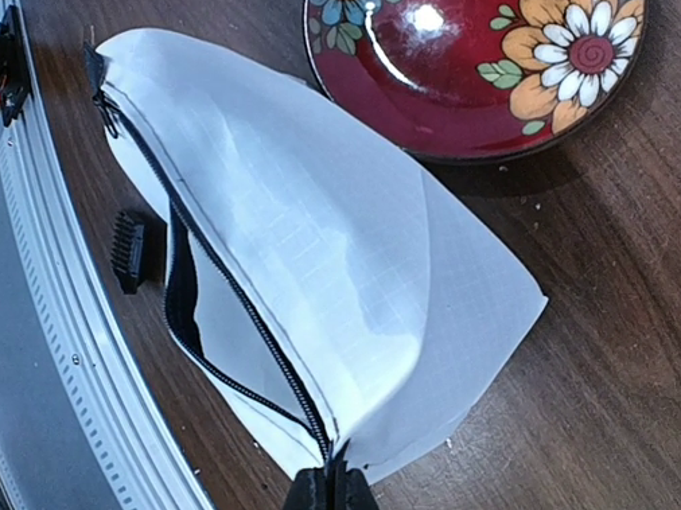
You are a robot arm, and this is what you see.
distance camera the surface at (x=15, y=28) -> 0.434 metres
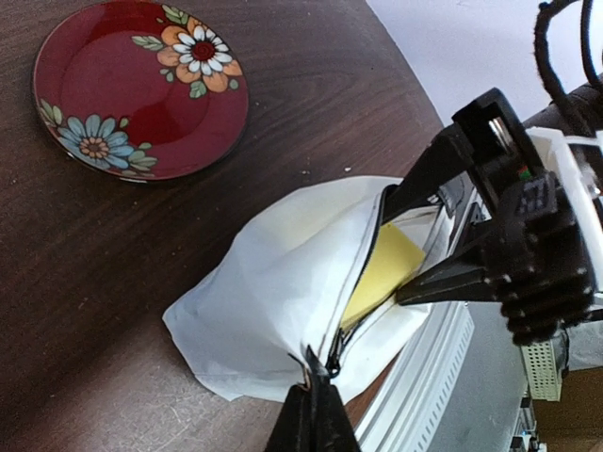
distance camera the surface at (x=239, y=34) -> 0.261 metres
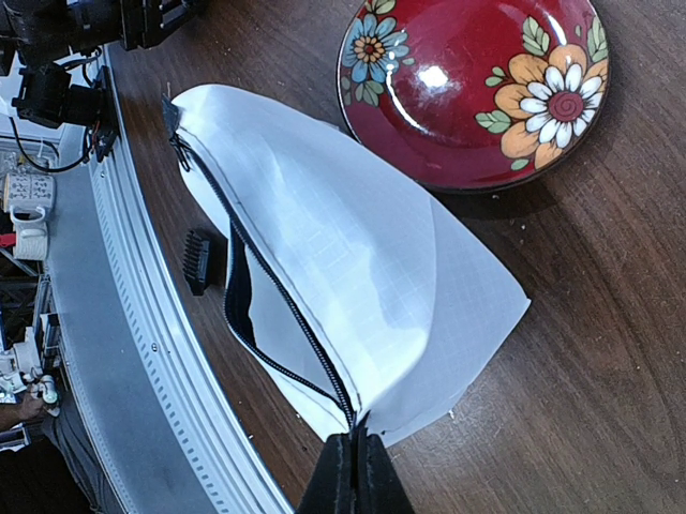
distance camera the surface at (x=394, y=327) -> 0.107 metres
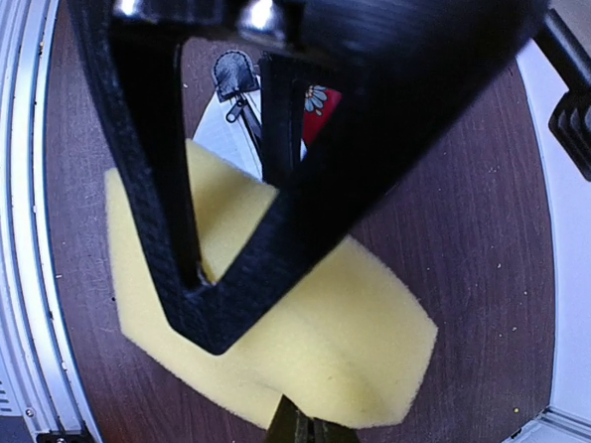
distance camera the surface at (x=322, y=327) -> 0.060 metres
